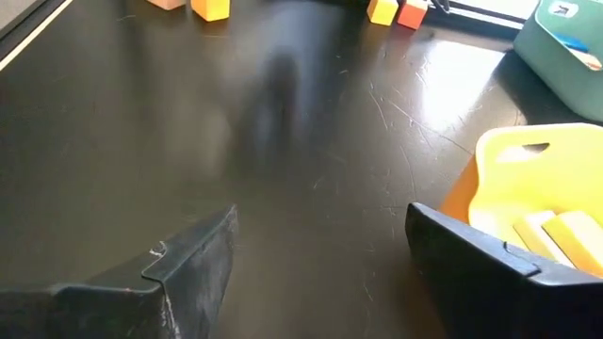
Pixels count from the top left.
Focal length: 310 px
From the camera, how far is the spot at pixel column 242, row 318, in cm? 15.8 cm.
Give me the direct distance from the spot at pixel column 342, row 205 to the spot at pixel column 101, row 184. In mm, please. 157 mm.
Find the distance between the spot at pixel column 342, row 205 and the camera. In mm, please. 219 mm.
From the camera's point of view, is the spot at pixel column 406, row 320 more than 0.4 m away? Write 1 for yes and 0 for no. 0
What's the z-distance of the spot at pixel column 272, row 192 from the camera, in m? 0.214 m.
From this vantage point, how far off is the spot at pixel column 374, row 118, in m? 0.293 m.
